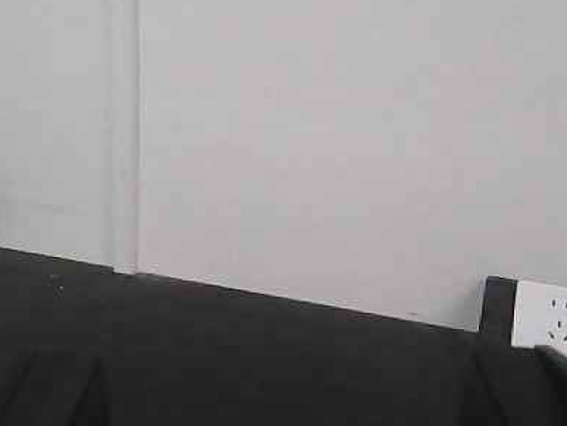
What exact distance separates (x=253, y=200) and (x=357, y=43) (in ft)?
0.71

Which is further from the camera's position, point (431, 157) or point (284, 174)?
point (284, 174)

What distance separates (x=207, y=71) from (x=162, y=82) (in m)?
0.06

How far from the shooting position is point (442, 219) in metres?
0.79

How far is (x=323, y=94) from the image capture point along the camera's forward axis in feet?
2.60

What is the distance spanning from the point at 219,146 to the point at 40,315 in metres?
0.27

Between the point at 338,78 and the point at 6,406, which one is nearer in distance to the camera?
the point at 6,406

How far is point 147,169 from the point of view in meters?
0.88

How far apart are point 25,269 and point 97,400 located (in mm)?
853

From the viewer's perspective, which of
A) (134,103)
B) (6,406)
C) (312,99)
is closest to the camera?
(6,406)

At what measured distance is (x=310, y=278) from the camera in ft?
2.80

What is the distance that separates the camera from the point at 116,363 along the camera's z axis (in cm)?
68.7

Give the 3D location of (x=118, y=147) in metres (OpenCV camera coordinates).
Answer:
(-0.201, -0.080, 0.884)

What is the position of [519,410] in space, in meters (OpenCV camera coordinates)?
(0.032, 0.027, 0.099)

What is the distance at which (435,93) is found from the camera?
75.5 cm

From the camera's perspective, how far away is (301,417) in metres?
0.61

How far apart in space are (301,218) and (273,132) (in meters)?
0.10

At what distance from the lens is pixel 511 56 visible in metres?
0.72

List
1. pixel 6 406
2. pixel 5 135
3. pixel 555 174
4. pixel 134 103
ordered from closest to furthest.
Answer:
pixel 6 406
pixel 555 174
pixel 134 103
pixel 5 135

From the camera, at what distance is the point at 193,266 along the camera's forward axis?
89.8 cm

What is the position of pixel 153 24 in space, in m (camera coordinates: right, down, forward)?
(-0.149, -0.217, 0.834)

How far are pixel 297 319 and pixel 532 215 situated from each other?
274mm

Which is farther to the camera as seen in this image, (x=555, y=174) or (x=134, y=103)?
(x=134, y=103)
